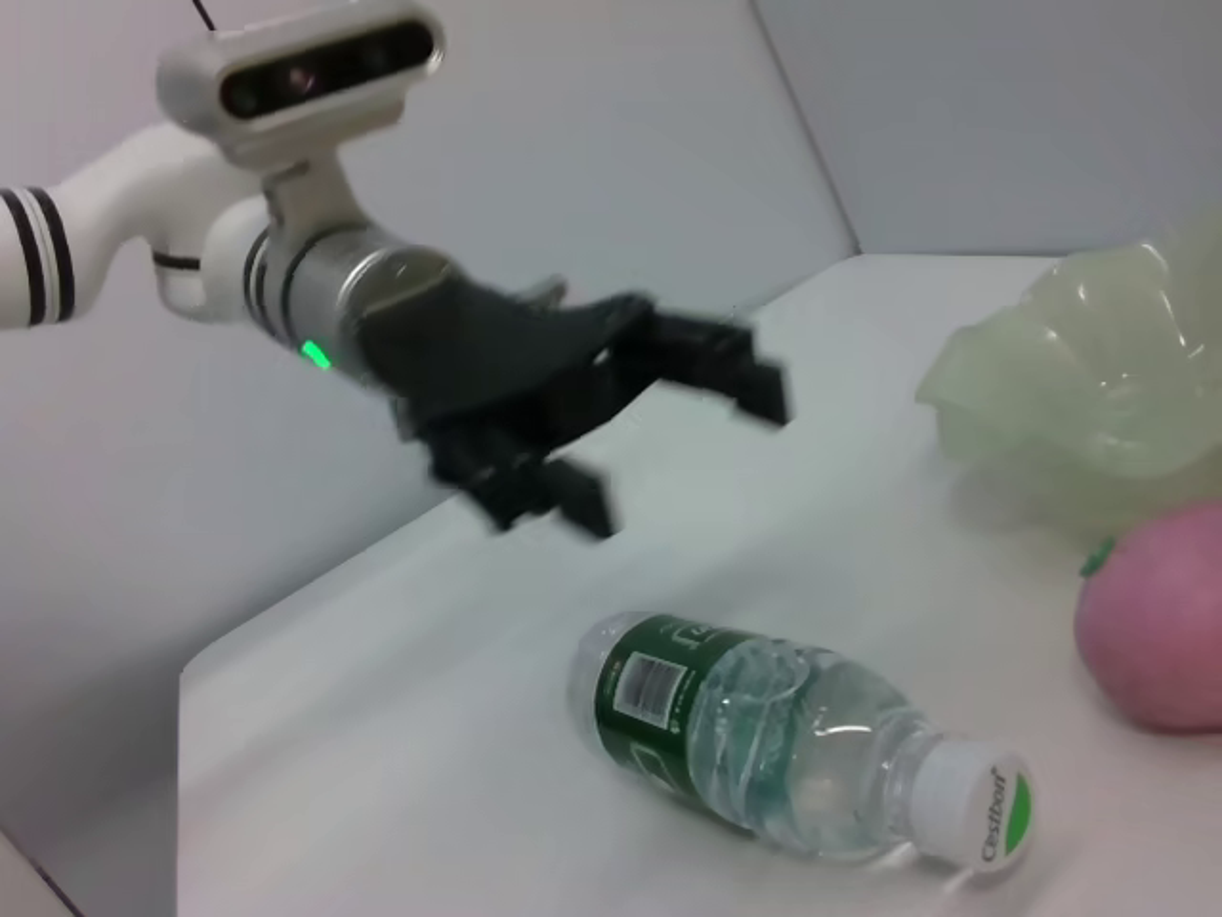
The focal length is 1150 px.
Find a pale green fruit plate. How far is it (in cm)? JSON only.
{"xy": [1108, 371], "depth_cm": 52.3}
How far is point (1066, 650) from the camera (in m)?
0.392
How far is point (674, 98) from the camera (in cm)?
86.3
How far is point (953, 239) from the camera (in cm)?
80.0
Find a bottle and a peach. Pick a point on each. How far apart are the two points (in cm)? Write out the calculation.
Bottle: pixel (800, 746), depth ≈ 33.6 cm
Peach: pixel (1154, 621), depth ≈ 31.9 cm
Difference across the image ≈ 10.1 cm
Depth difference = 33.6 - 31.9 = 1.7 cm
Straight-line distance = √(difference across the image² + depth difference²) = √(10.1² + 1.7²) = 10.2 cm
